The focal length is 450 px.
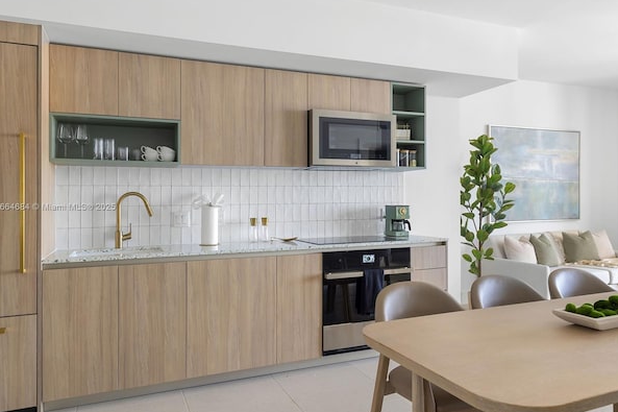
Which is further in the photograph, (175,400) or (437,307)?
(175,400)

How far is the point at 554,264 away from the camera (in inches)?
196

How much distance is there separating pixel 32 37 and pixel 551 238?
5316mm

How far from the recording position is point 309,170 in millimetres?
3871

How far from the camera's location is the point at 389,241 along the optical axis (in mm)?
3527

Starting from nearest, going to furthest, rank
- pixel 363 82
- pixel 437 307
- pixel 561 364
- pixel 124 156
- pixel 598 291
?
pixel 561 364
pixel 437 307
pixel 598 291
pixel 124 156
pixel 363 82

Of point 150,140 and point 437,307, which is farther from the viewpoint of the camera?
point 150,140

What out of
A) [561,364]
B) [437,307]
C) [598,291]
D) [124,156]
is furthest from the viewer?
[124,156]

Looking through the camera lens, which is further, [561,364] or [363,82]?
[363,82]

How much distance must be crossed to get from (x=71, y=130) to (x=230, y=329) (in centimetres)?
167

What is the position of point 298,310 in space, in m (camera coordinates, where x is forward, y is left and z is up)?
(3.22, 0.07, -0.74)

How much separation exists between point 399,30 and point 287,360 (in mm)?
2555

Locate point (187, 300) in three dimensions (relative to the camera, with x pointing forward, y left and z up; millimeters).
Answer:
(2902, 776, -604)

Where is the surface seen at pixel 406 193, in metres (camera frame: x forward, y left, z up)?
(4.45, -0.96, 0.12)

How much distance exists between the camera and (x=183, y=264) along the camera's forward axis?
290 centimetres

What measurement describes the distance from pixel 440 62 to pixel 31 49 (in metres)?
2.78

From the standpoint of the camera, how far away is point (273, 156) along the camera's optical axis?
3412mm

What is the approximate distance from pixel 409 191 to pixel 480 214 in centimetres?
79

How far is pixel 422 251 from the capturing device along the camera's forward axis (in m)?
3.66

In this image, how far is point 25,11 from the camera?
8.33ft

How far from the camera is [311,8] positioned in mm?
3169

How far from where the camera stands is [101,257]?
274cm

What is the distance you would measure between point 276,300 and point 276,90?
1553 millimetres
